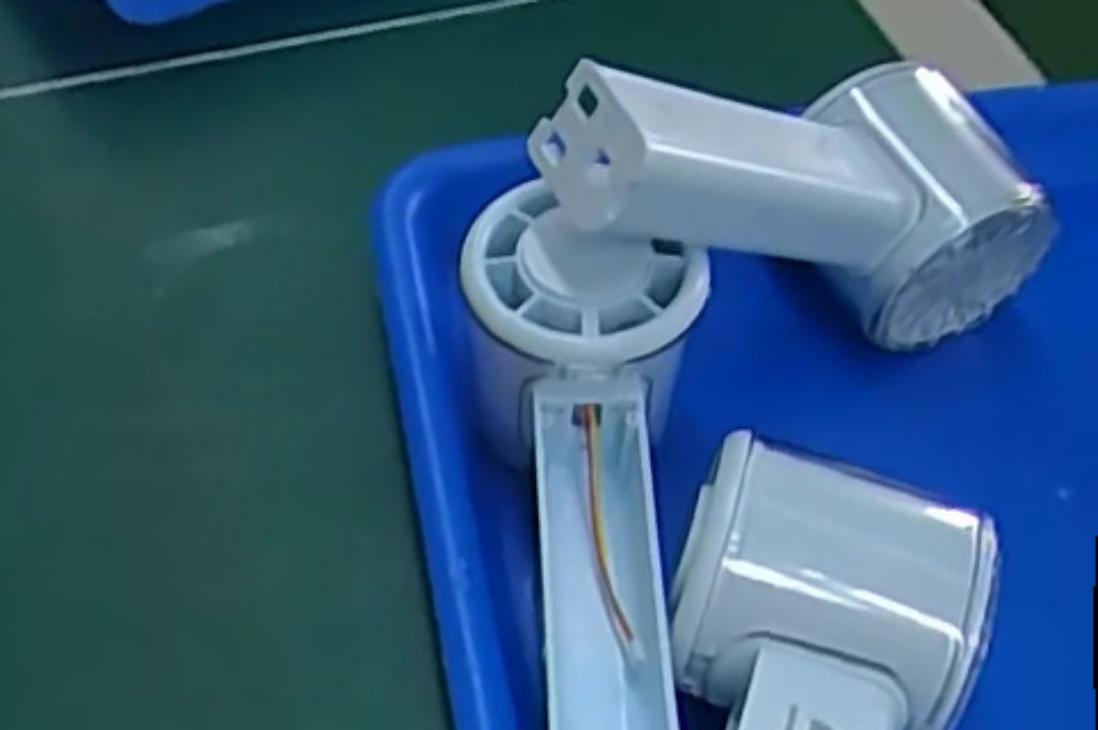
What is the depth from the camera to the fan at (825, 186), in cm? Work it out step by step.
Opposite edges: (570, 79), (1042, 260)
True span across the view ≈ 12.7 cm
Span in the image = √((1042 − 570)² + (260 − 79)²) = 506 px
Focal length ≈ 1280 px
Distance from the camera = focal length × true span / span in the image = 1280 × 12.7 / 506 = 32.1 cm
